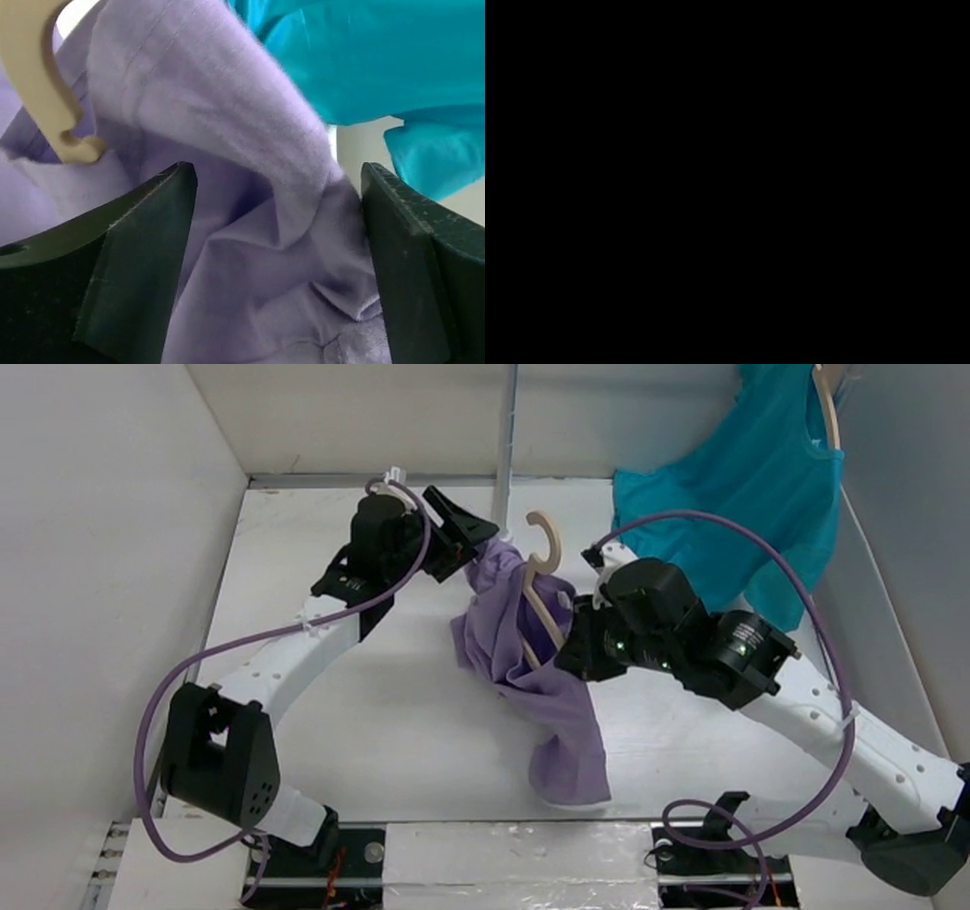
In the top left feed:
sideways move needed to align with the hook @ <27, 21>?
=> Approximately 7.2cm left.
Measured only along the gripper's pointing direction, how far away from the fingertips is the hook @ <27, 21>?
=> 1.8cm forward.
